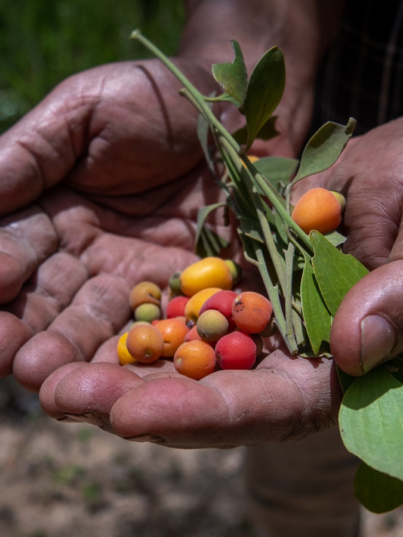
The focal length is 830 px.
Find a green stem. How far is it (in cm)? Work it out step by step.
Position in the image: (187, 86)
Opposite edges: (136, 30), (239, 150)
Span in the image = √((239 − 136)² + (150 − 30)²) = 158 px
Actual span ≈ 5.5 cm
Depth = focal length × actual span / span in the image = 830 × 5.5 / 158 = 28.9 cm
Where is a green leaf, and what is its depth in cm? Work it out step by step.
Position in the image: (263, 92)
Opposite edges: (246, 149), (276, 46)
Span in the image = √((276 − 246)² + (149 − 46)²) = 107 px
Actual span ≈ 3.1 cm
Depth = focal length × actual span / span in the image = 830 × 3.1 / 107 = 24.0 cm
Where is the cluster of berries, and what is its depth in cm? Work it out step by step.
Position in the image: (197, 321)
Opposite edges: (120, 337), (271, 311)
Span in the image = √((271 − 120)² + (337 − 311)²) = 153 px
Actual span ≈ 4.5 cm
Depth = focal length × actual span / span in the image = 830 × 4.5 / 153 = 24.4 cm
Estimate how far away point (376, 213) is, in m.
0.252
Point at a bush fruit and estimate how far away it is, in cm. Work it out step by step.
Position in the image: (317, 211)
Opposite edges: (291, 213), (341, 209)
Span in the image = √((341 − 291)² + (213 − 209)²) = 50 px
Actual span ≈ 1.5 cm
Depth = focal length × actual span / span in the image = 830 × 1.5 / 50 = 24.9 cm
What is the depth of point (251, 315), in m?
0.232
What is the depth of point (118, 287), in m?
0.293
